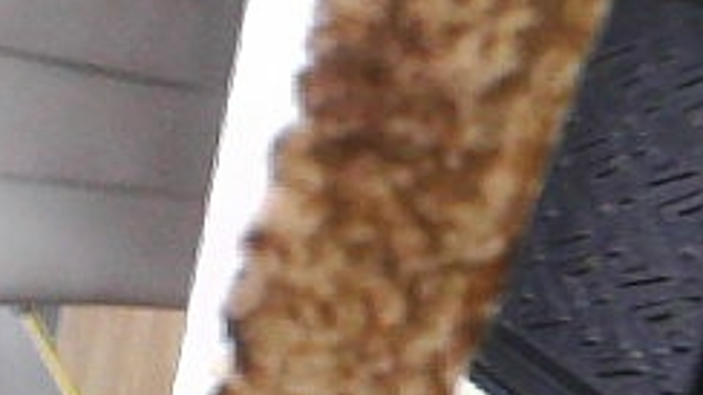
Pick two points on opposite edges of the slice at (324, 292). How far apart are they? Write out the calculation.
Physical span ~ 1.6 cm
Edge pixels: (236, 266), (479, 338)
Apparent span = sqrt((479 - 236)**2 + (338 - 266)**2) = 253 px
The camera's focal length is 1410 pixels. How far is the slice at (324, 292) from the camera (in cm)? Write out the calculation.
Depth = focal length * physical span / apparent span = 1410 * 1.6 / 253 = 8.9 cm
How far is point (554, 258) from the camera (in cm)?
38.6
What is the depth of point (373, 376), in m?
0.088
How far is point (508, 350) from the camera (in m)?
0.404
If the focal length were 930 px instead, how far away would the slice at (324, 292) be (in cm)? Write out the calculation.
Depth = focal length * physical span / apparent span = 930 * 1.6 / 253 = 5.9 cm
